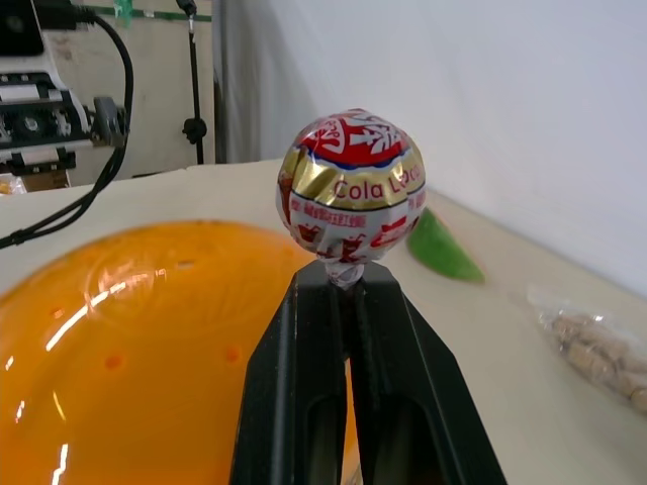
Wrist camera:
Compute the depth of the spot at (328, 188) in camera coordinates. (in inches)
The camera is 2.7 inches from the spot at (328, 188).
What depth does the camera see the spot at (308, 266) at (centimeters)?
About 8.4 centimeters.
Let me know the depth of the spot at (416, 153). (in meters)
Estimated at 0.075 meters.
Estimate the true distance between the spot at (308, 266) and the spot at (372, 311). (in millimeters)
It's about 18 millimeters.
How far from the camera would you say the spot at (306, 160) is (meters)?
About 0.071 meters.
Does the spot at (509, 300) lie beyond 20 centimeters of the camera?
yes
